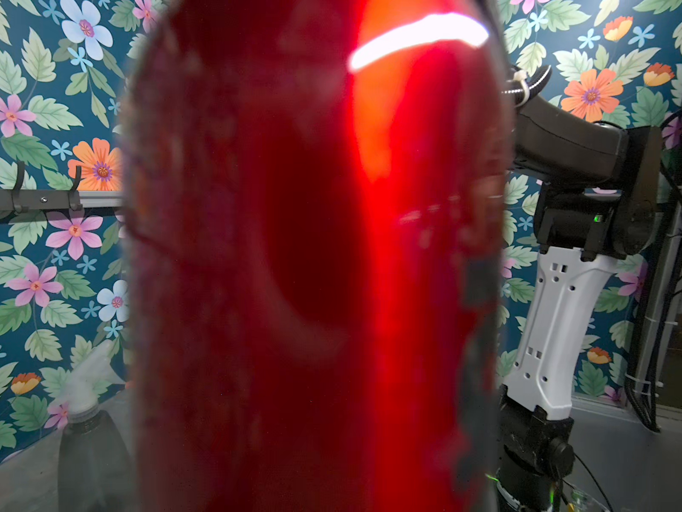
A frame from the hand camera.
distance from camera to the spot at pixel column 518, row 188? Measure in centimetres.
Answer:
Approximately 64.9 centimetres.
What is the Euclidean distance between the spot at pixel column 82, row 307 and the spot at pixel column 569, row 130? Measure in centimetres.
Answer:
Around 79.8 centimetres, point to point.
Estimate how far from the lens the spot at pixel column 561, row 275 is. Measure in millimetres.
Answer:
Depth: 353 millimetres.
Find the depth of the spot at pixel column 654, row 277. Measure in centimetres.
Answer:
It's about 57.7 centimetres away.
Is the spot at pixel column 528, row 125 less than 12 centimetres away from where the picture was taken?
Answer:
No.
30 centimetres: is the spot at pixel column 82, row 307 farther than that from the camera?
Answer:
Yes.
